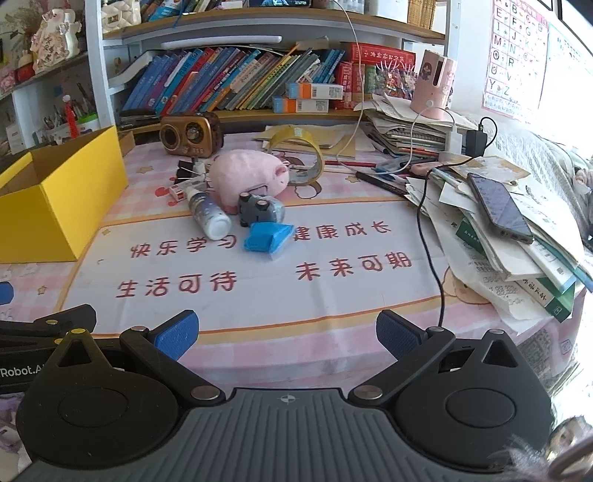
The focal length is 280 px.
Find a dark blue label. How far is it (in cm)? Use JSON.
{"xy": [206, 211], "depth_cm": 32.2}
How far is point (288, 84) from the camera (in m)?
0.631
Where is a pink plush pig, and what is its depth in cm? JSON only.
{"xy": [247, 174], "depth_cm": 35.0}
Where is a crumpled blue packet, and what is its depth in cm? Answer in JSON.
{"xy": [269, 237], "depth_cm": 30.2}
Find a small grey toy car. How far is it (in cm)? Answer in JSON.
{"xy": [259, 210], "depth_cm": 31.8}
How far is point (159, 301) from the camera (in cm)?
25.8
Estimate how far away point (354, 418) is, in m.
0.048
